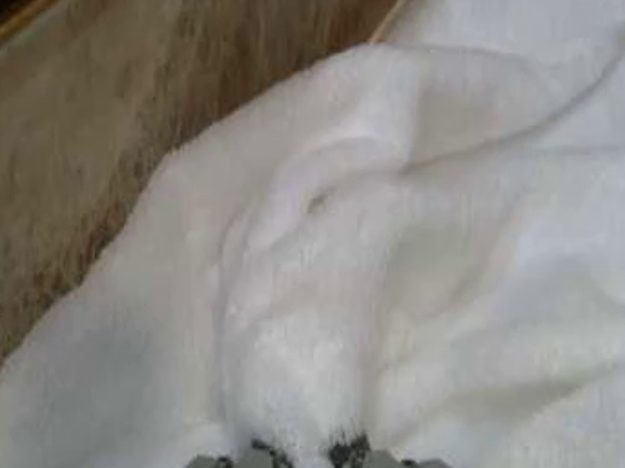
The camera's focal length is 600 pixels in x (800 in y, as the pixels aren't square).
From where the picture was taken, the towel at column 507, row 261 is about 227 mm away.
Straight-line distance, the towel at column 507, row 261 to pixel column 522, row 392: 45 mm.
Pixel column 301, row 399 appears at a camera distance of 174 mm.
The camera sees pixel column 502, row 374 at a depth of 198 mm.
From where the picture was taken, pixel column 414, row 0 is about 358 mm away.
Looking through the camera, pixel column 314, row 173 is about 214 mm away.
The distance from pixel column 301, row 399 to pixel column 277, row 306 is 24 mm.
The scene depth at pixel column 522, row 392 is 195 mm.
